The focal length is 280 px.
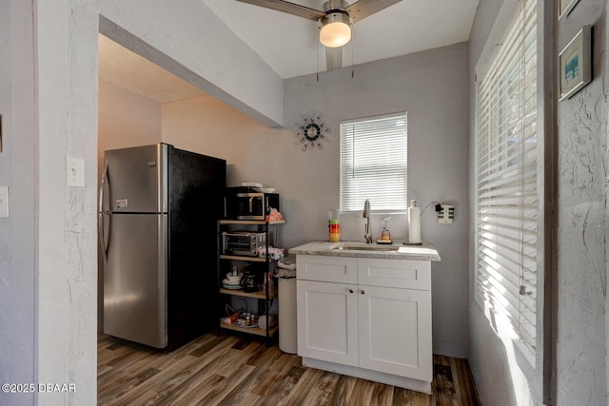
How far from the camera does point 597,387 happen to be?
1.75 ft

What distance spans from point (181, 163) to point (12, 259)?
1.50 meters

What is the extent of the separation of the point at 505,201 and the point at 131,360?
2805mm

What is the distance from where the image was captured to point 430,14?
1897mm

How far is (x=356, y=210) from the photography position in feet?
8.37

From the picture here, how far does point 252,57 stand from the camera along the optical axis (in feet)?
7.48

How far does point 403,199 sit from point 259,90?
1549 mm

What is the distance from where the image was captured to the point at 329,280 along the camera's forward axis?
78.9 inches

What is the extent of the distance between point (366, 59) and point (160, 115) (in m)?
2.48

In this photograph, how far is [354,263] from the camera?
6.34 ft

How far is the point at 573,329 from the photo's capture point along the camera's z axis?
0.62 metres

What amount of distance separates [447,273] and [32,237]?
8.20 feet

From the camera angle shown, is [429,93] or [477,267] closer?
[477,267]

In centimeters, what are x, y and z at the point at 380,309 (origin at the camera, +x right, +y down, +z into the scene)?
(51, 71, 186)

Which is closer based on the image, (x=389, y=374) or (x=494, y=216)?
(x=494, y=216)

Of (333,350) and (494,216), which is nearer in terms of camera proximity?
(494,216)

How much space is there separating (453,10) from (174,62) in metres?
1.82

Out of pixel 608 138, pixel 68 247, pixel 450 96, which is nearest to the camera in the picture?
pixel 608 138

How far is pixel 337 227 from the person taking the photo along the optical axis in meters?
2.48

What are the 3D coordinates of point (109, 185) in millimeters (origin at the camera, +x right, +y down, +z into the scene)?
(-1744, -153, 2494)

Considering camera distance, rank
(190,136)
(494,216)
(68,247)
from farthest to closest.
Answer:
(190,136) → (494,216) → (68,247)

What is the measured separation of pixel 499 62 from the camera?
1.42 m

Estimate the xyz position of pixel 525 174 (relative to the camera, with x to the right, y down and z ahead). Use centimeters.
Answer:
(83, -11, 104)
